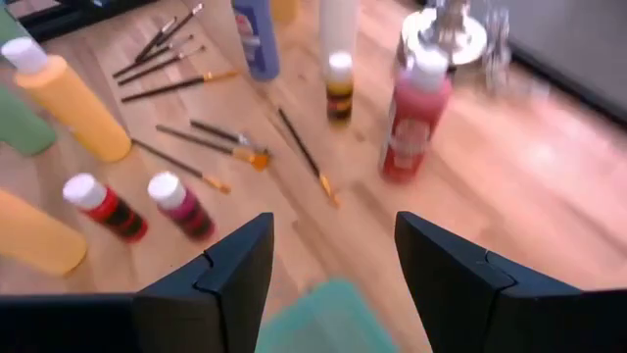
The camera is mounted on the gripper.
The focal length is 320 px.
Question: To push the white cap near (83, 190) away from the pink paint bottle near (179, 205), should I put my hand on the right or left side of the white cap near (83, 190), as seen from the camera?
Answer: right

Question: Wedging a spacer between the pink paint bottle near (179, 205) and the white cap near (83, 190), should it be placed just right or left of the pink paint bottle near (179, 205) in the image?
Answer: left

